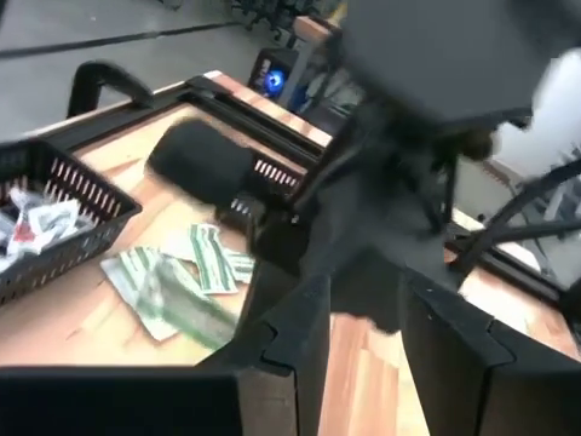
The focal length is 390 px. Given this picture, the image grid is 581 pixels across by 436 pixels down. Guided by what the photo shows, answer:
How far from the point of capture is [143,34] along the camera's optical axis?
311.5 cm

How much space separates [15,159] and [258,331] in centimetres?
35.3

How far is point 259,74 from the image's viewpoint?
2472 mm

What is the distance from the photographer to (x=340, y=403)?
32.9cm

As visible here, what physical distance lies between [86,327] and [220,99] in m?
0.461

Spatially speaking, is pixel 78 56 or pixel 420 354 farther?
pixel 78 56

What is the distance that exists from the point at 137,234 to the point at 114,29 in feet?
10.134

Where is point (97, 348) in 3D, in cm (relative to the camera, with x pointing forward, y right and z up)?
(28.9, -13.5, -9.2)

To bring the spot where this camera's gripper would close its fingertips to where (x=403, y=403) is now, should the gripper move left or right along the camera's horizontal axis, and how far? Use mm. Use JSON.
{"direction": "right", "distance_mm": 84}

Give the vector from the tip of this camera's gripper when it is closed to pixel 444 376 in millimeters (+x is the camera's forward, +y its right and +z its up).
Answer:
(-37, 8, -10)

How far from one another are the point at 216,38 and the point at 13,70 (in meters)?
2.149

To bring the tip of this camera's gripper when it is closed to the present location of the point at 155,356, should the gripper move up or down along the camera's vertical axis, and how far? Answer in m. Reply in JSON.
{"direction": "down", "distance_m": 0.083}

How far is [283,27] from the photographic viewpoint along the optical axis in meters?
4.449

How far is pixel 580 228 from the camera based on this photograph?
0.544 m

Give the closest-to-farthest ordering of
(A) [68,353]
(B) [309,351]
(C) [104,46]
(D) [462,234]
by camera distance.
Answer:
1. (B) [309,351]
2. (A) [68,353]
3. (D) [462,234]
4. (C) [104,46]

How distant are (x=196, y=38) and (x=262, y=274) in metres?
3.855

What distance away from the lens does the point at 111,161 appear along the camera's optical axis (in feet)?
1.478

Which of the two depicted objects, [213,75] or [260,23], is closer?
[213,75]

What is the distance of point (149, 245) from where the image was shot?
381 millimetres

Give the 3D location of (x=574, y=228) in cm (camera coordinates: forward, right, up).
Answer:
(54.6, 42.7, -1.5)

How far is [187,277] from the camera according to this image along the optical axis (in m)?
0.367

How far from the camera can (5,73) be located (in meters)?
2.012

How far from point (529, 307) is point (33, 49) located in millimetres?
2671

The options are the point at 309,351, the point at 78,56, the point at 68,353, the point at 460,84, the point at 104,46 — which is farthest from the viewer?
the point at 104,46

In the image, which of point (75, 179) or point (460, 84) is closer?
point (460, 84)

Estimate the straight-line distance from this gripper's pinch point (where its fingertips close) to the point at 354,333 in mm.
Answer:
309

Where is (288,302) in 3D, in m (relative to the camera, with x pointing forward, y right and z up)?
(0.083, 0.000, -0.018)
